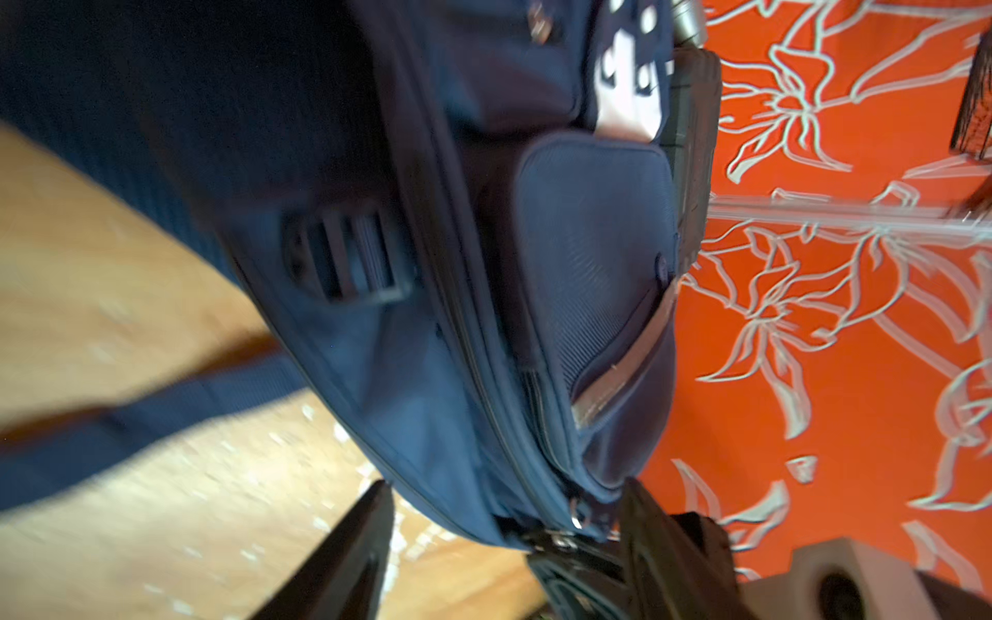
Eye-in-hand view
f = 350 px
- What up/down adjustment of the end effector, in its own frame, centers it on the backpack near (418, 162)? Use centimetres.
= up by 7.5
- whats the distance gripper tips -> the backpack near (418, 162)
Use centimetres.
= 9.4
